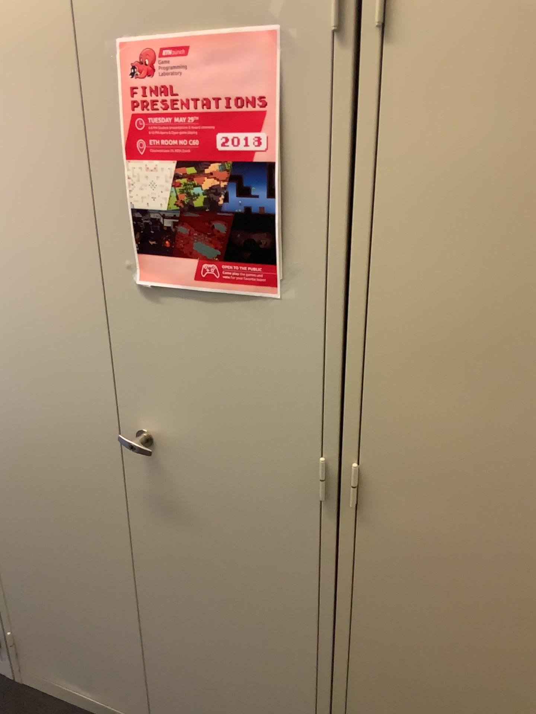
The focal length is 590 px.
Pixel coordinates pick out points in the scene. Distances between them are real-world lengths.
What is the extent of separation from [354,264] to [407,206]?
125 mm

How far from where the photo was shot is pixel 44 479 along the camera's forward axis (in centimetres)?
147

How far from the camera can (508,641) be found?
1076 mm

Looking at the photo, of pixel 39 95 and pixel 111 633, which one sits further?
pixel 111 633

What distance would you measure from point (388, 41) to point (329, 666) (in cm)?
120

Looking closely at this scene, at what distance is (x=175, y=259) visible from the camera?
110 cm

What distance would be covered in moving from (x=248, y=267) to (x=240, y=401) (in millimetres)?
268

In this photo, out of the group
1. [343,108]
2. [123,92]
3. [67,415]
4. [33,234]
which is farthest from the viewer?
[67,415]

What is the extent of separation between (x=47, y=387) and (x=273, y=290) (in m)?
0.64

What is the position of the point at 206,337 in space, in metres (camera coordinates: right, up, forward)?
(-0.12, 0.02, 1.13)

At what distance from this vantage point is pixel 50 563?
157cm

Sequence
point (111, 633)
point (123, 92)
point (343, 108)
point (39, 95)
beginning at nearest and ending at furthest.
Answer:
point (343, 108) < point (123, 92) < point (39, 95) < point (111, 633)

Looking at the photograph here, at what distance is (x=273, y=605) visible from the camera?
1.29 metres

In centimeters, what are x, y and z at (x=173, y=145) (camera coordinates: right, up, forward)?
(-16, 35, 102)

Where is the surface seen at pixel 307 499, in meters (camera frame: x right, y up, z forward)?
(0.08, -0.29, 1.16)

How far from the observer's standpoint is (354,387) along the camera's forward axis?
1.04 m

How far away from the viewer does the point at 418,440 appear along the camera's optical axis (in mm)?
1022

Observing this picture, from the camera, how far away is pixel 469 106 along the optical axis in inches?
32.6

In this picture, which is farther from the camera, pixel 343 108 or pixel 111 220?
pixel 111 220

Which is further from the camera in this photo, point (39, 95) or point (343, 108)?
point (39, 95)

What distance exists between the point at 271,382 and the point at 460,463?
1.19 ft

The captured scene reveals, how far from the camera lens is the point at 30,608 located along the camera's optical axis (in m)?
1.68

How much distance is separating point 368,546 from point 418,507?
0.14 metres
